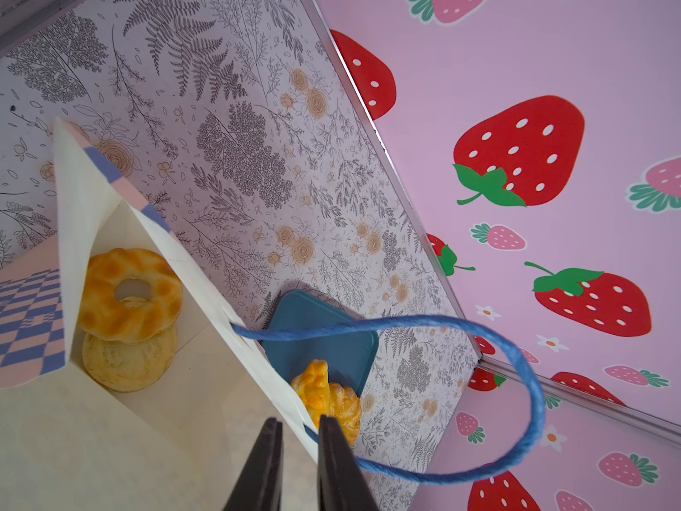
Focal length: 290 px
Input: Estimate the real-world distance between point (511,340) and the round bun at (130,362).
Output: 33.7 inches
Input: What's the depth to the round bun at (130,362)?
Output: 10.4 inches
Input: In three-dimensional space, how far apart are point (354,162) and point (410,460)?
Output: 26.7 inches
Input: Point (562,43) — depth?
Output: 13.8 inches
Input: How far off is point (453,254) from point (562,43)?
Output: 15.9 inches
Input: point (354,162) vs point (511,340), which is further away
Output: point (511,340)
Input: Quick one: depth of point (410,460)?
Output: 28.3 inches
